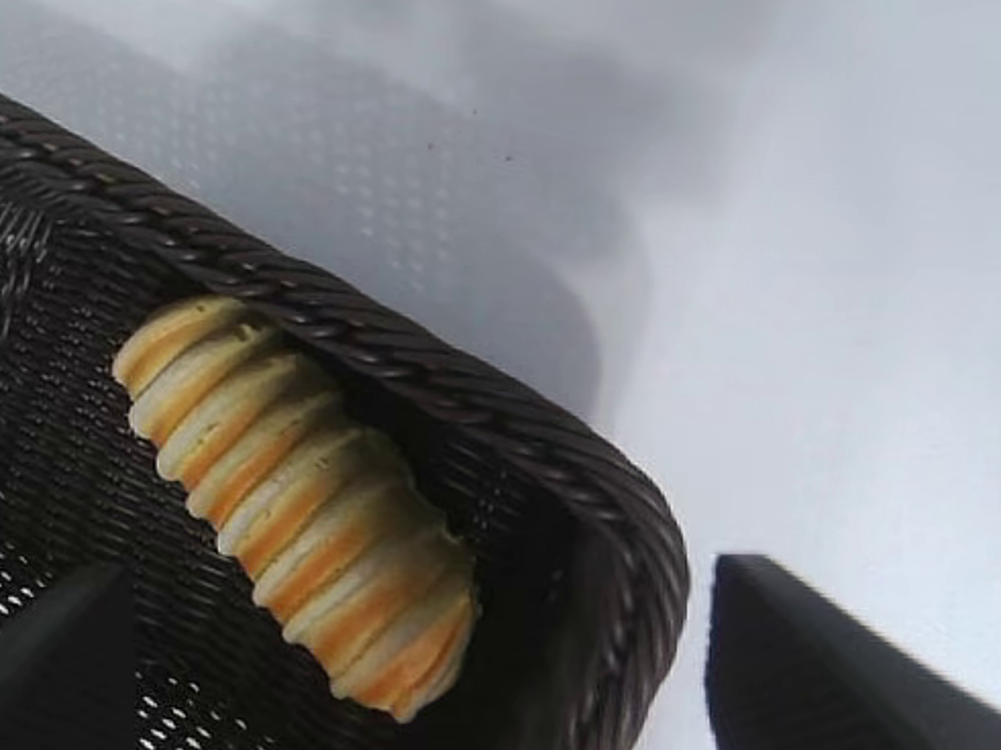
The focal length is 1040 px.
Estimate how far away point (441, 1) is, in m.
0.340
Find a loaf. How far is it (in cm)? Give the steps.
Location: (306, 494)
Edge pixels: (165, 310), (448, 689)
Span in the image = sqrt((448 - 165)^2 + (689 - 310)^2) = 473 px
Physical span ≈ 13.9 cm
Depth = focal length * physical span / span in the image = 1040 * 13.9 / 473 = 30.6 cm
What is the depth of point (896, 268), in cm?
29.4
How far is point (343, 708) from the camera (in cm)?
33.1
